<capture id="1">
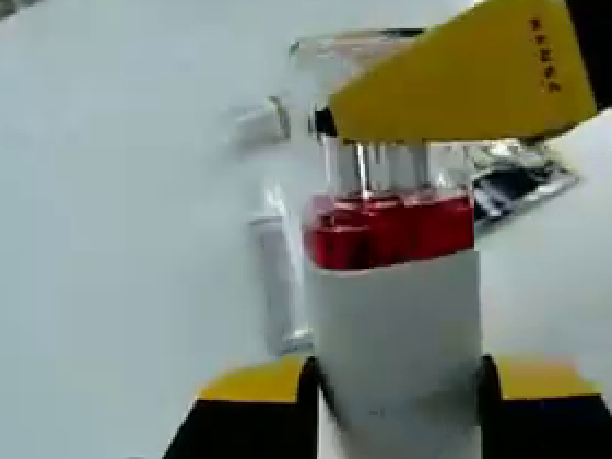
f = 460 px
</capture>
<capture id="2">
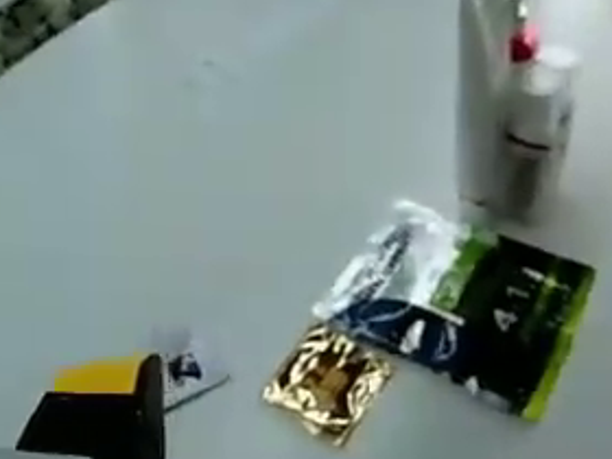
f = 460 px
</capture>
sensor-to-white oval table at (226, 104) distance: 50.2 cm
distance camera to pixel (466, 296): 28.5 cm
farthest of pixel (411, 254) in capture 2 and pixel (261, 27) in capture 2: pixel (261, 27) in capture 2
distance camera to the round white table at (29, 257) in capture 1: 28.8 cm
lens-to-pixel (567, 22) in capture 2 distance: 47.0 cm
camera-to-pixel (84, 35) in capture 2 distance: 82.1 cm
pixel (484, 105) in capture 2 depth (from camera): 23.4 cm
